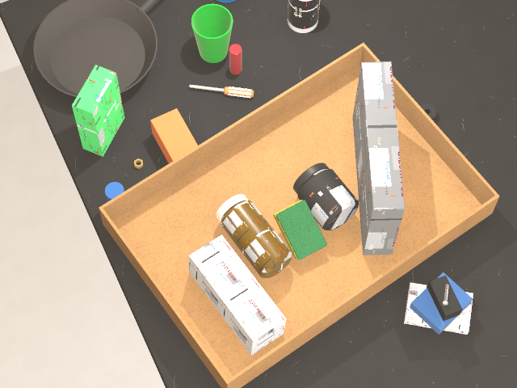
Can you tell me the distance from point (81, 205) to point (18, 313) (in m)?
0.308

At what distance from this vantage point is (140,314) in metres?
2.165

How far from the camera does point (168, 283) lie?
2.188m

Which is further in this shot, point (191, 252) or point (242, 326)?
point (191, 252)

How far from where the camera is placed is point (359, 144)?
2.217 meters

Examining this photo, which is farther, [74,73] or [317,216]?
[74,73]

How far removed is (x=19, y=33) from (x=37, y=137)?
0.665 metres

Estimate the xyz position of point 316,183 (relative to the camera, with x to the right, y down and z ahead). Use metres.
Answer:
(0.104, -0.018, 2.187)

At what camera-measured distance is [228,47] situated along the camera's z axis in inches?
93.41

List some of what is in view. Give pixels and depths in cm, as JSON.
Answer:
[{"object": "box", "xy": [377, 158], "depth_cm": 207.2}]

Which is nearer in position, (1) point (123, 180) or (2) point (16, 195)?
(1) point (123, 180)

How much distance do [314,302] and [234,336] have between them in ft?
0.513

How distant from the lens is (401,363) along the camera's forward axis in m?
2.130

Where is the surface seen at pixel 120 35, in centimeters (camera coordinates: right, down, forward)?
(-27.4, -31.5, 241.2)

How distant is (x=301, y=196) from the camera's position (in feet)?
7.236

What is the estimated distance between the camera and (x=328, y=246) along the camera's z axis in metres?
2.222

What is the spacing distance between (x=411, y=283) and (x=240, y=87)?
518 millimetres

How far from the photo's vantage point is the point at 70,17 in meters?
2.414
